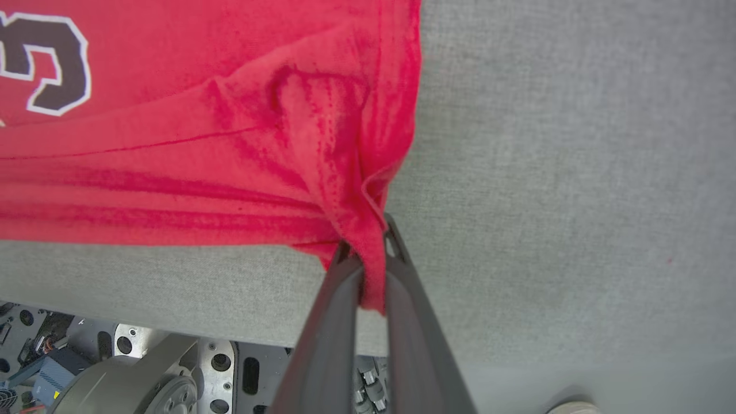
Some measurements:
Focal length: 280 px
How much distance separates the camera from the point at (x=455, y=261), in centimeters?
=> ~14.4 centimeters
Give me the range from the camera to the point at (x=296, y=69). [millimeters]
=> ~106 millimeters
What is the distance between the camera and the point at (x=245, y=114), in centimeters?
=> ~12.0 centimeters
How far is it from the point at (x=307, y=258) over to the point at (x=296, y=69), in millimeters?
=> ~89 millimeters
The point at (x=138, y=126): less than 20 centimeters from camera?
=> Yes
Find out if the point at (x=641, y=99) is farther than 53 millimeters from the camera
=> Yes
